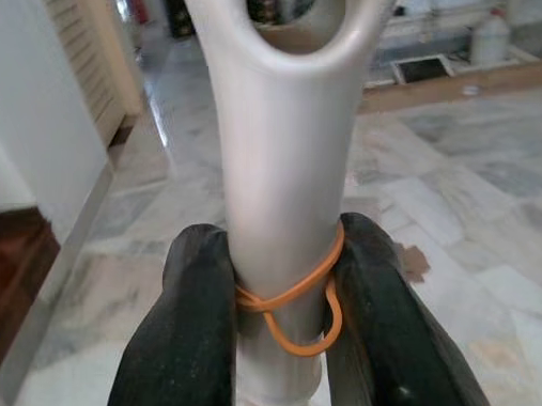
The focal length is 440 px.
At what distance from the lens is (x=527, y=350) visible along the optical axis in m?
0.937

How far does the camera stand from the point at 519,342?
95.4cm

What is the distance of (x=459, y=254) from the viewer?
118.1 centimetres

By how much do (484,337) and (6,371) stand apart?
3.537 ft

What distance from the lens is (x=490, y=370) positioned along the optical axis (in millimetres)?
911

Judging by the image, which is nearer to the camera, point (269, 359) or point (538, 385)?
point (269, 359)

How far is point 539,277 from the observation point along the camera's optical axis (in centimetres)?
108.6

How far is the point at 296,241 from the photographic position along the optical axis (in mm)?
73

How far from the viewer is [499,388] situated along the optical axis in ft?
2.894

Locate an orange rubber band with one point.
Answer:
[303, 285]

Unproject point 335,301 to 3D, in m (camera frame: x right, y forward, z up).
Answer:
(0.011, 0.075, -0.017)

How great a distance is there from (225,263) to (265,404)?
0.155ft

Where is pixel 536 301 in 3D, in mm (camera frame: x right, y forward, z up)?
(604, 1029, -226)

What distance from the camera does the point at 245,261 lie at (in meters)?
0.078

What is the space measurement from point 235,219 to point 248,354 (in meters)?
0.032

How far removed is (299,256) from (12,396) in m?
1.161
